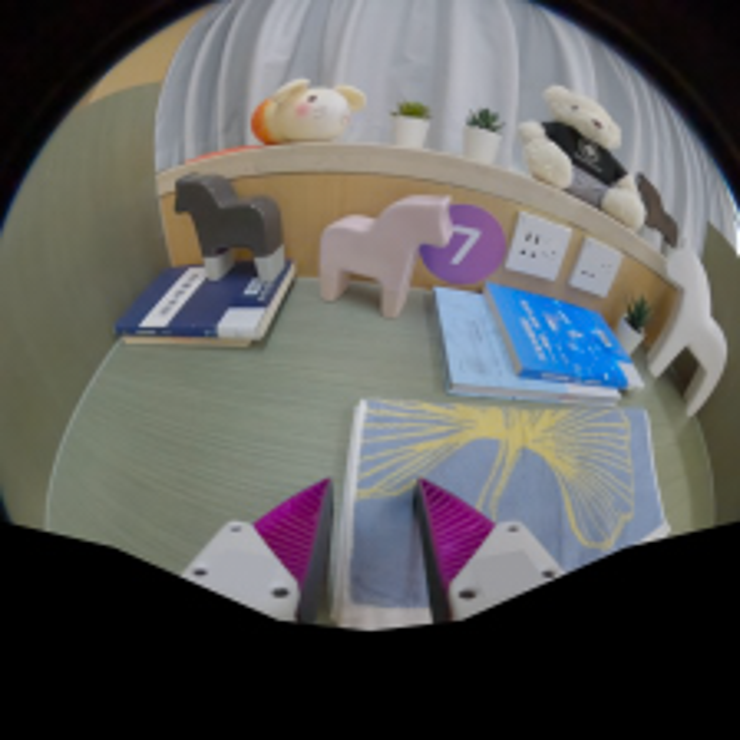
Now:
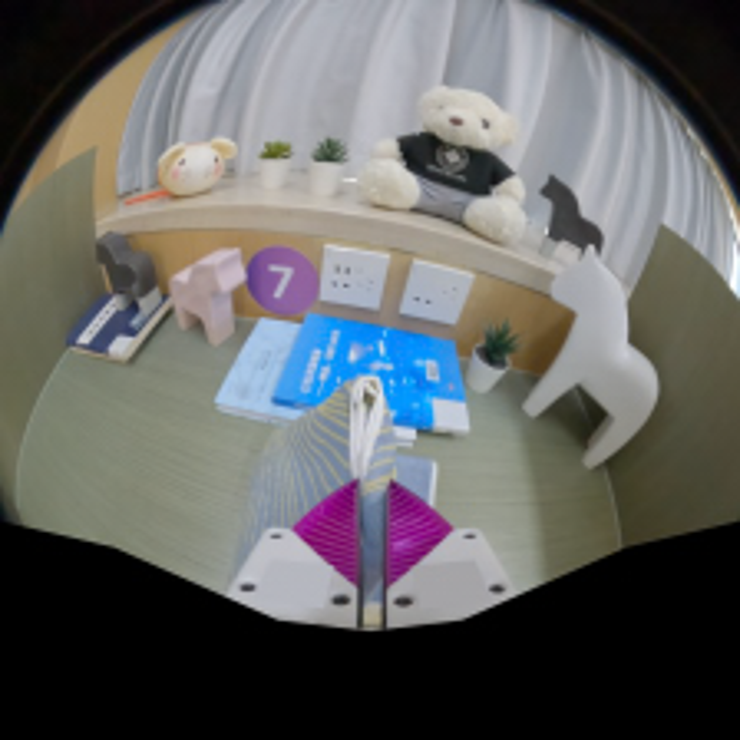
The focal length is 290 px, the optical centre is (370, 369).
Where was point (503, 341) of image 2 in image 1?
[642, 312]
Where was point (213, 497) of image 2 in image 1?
[500, 505]
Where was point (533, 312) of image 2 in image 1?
[648, 287]
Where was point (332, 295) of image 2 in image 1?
[517, 264]
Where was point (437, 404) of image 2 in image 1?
[623, 366]
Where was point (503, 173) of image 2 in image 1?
[621, 170]
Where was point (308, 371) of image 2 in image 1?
[533, 340]
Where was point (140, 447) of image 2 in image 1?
[346, 471]
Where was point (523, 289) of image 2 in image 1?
[645, 268]
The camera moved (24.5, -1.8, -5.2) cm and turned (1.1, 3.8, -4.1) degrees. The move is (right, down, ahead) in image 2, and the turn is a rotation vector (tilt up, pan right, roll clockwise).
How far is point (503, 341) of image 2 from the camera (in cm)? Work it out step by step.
In image 1: (642, 312)
Lens distortion: too large to triangulate
Depth by eye ≈ 38.4 cm
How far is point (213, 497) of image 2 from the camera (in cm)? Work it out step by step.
In image 1: (500, 505)
Lens distortion: too large to triangulate
Depth by eye ≈ 24.7 cm
